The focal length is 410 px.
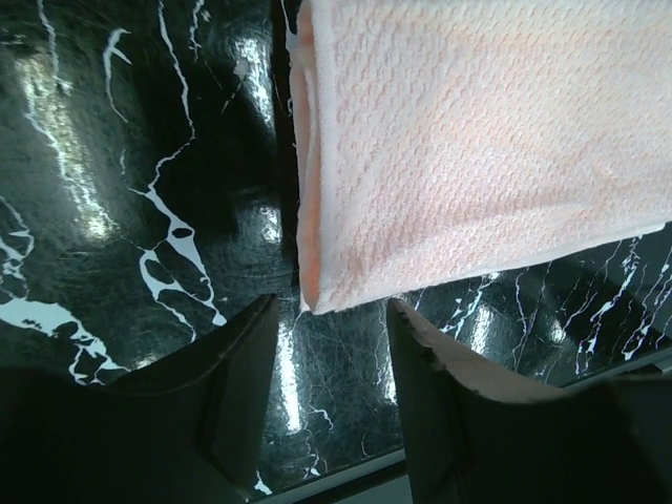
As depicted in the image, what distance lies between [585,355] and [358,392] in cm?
21.0

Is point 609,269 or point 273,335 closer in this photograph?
point 273,335

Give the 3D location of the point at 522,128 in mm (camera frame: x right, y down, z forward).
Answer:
(78, -53, 171)

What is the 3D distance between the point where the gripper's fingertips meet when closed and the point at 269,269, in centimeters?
4.8

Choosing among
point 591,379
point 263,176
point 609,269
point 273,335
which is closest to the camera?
point 273,335

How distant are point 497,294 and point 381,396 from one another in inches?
3.82

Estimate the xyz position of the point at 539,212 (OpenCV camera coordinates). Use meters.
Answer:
(0.097, -0.021, 0.196)

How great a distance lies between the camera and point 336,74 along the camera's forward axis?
0.121 m

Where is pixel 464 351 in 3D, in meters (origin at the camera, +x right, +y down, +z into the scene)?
(0.029, 0.022, 0.094)

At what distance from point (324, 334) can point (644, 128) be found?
0.625ft

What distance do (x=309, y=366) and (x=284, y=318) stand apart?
1.54 inches

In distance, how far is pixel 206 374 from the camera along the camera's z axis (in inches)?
2.99

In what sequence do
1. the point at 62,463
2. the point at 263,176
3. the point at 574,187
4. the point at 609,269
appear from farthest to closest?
the point at 609,269 → the point at 574,187 → the point at 263,176 → the point at 62,463

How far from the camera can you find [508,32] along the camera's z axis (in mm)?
145

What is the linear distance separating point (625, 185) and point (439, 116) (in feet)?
0.445

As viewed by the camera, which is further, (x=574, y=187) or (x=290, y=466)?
(x=290, y=466)

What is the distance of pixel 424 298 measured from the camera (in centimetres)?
23.1

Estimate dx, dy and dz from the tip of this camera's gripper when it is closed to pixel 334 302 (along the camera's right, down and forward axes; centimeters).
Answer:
(0.1, 0.0, 1.7)

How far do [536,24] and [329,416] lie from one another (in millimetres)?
225

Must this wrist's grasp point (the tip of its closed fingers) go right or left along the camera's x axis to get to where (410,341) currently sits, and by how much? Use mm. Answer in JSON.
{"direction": "right", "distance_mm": 20}

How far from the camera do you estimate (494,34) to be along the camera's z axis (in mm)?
142

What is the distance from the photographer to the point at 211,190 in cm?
15.8

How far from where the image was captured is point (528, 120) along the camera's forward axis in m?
0.170

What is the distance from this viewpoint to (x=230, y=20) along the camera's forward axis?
0.435 feet

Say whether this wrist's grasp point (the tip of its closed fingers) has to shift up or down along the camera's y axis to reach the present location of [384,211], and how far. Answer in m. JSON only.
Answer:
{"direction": "up", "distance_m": 0.036}

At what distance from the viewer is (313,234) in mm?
152

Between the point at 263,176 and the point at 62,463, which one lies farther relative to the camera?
the point at 263,176
